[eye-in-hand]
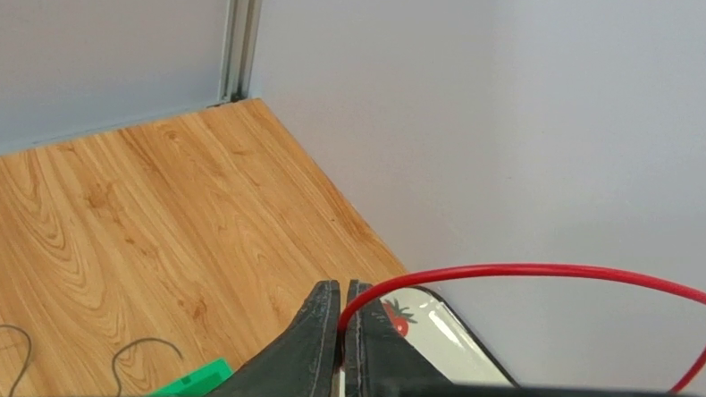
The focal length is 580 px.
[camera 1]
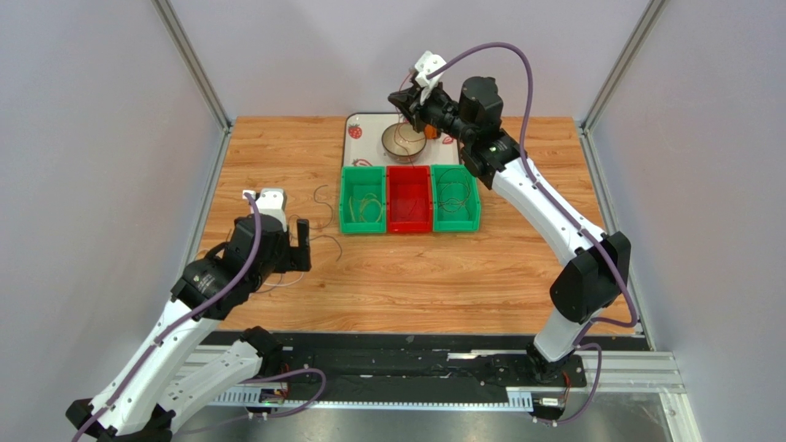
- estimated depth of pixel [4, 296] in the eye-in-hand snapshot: 533 millimeters
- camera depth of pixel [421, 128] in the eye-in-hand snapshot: 605 millimeters
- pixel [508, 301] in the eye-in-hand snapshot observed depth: 576 millimeters
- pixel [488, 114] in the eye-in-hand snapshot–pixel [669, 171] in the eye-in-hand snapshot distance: 164 millimeters
